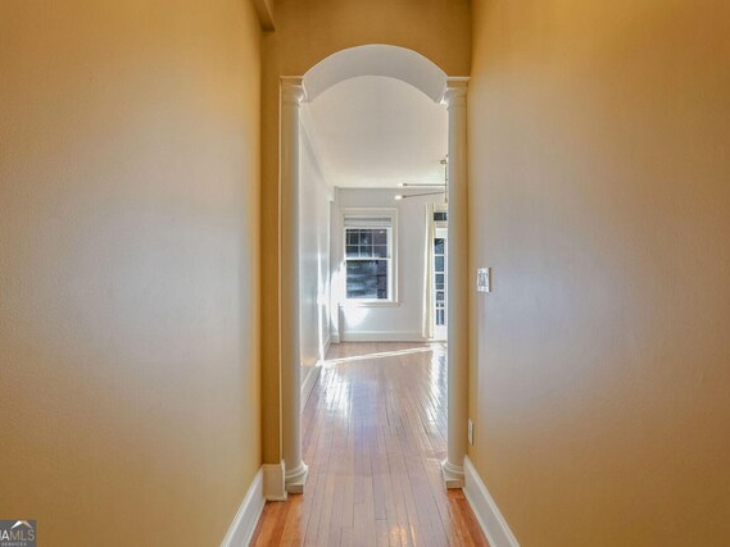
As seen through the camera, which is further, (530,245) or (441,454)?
(441,454)

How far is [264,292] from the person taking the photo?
2395 millimetres

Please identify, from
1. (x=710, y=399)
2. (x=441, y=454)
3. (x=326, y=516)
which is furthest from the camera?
(x=441, y=454)

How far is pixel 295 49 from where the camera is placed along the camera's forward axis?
7.91 ft

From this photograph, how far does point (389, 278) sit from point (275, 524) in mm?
5939

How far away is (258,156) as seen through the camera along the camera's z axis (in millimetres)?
2333

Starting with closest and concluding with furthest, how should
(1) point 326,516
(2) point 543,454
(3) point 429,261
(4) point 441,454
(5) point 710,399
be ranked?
(5) point 710,399 < (2) point 543,454 < (1) point 326,516 < (4) point 441,454 < (3) point 429,261

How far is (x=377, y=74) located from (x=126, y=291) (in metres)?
2.28

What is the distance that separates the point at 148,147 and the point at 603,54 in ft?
3.88

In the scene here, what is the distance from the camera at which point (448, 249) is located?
2.50 meters

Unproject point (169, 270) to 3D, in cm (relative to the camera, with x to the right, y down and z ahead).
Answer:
(-56, -1, 124)

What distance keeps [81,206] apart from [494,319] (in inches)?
66.4

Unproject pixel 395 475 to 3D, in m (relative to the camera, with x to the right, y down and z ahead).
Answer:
(0.19, 1.25, 2.68)

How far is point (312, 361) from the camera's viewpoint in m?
5.05

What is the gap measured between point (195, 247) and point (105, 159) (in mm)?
550

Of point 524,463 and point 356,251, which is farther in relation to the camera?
point 356,251

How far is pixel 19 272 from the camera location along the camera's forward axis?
2.27 ft

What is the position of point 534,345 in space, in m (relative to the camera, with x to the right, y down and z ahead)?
(0.61, 0.26, 1.55)

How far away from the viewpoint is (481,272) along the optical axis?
2202 mm

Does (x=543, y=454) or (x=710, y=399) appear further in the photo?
(x=543, y=454)

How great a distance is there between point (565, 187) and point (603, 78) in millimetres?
321

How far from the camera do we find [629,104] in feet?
3.25

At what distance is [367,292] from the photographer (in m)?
7.98
